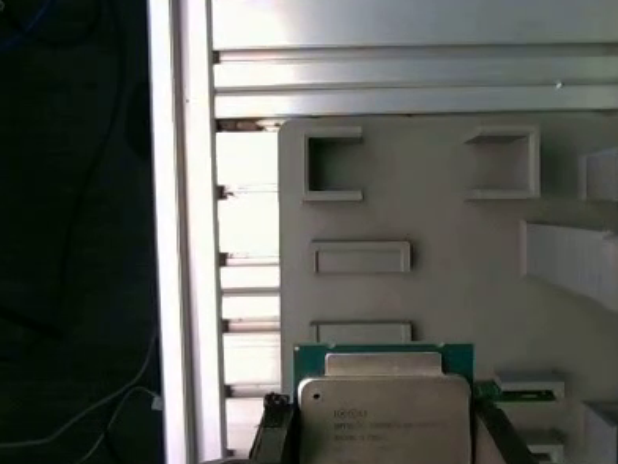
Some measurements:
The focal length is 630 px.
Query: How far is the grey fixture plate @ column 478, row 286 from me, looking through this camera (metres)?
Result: 0.362 m
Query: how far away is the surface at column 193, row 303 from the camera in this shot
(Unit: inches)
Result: 15.0 in
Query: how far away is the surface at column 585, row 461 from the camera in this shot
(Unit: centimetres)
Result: 34.9 cm
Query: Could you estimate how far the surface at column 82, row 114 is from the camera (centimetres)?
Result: 121.1 cm
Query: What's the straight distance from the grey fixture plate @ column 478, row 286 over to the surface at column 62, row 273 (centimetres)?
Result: 104.6 cm
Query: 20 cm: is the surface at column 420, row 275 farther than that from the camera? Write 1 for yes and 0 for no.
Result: 1
